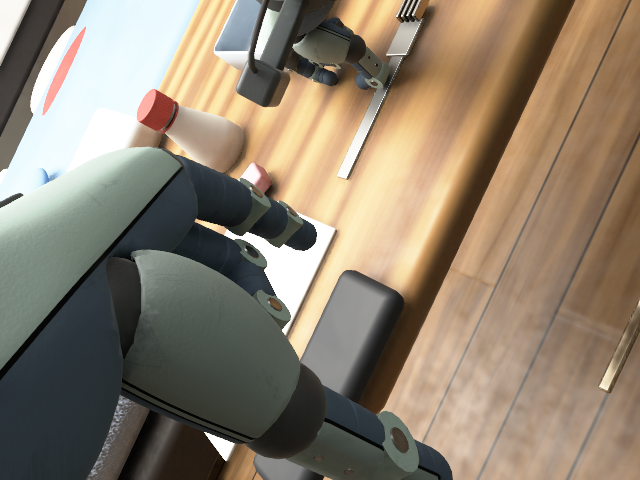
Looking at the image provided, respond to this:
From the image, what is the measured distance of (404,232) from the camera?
1.007 ft

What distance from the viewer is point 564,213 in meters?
1.040

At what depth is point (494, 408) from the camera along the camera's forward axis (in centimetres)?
100.9

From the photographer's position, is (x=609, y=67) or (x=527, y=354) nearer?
(x=527, y=354)

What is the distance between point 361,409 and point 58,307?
67mm

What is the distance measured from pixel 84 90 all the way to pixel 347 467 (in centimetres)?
175.9

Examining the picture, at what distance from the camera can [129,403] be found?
1289 millimetres

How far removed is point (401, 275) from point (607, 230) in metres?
0.847

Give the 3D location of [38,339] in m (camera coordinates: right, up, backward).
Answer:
(-0.034, -0.012, -0.060)

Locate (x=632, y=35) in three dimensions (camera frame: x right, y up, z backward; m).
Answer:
(0.670, 0.438, -1.064)

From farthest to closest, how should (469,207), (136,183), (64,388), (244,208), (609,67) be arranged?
(609,67) > (469,207) > (244,208) > (136,183) > (64,388)

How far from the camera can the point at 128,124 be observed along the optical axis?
593 millimetres

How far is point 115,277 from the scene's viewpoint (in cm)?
7.7

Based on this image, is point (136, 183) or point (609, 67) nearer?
point (136, 183)

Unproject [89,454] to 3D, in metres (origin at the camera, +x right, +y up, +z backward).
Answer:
(-0.031, -0.029, -0.067)

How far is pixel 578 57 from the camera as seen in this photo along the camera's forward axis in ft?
3.723

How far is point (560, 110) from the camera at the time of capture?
112.3cm

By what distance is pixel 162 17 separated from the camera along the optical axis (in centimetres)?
128.2

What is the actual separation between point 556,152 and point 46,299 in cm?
119.0

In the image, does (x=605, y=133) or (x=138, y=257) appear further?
(x=605, y=133)

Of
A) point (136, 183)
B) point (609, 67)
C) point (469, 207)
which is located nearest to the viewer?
point (136, 183)
